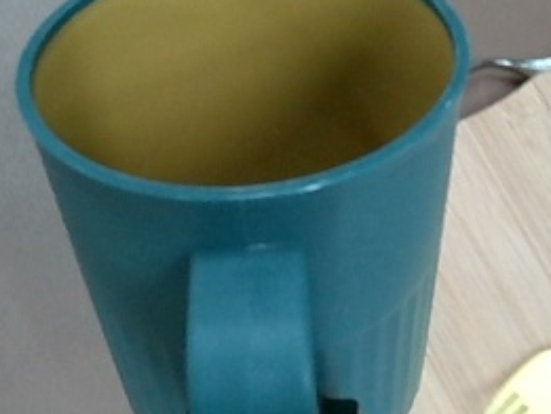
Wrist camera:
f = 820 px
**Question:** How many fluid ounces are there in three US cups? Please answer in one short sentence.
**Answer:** Three US cups contain 24 US fluid ounces.

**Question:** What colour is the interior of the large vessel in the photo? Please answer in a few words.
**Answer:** Olive yellow

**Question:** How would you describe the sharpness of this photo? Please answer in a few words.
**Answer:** Somewhat soft and slightly blurry

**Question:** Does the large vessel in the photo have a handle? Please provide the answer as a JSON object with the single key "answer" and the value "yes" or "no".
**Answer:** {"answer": "yes"}

**Question:** Tell me the distance from the viewpoint to point [30, 186]. Measure in metres. Answer in JSON.
**Answer:** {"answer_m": 0.342}

**Question:** Are the camera and the cup at [254, 201] less than 0.08 m apart? Answer in JSON.
**Answer:** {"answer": false}

**Question:** Can you tell if point [528, 129] is more than 0.8 m away from the camera? Answer in JSON.
**Answer:** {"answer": false}

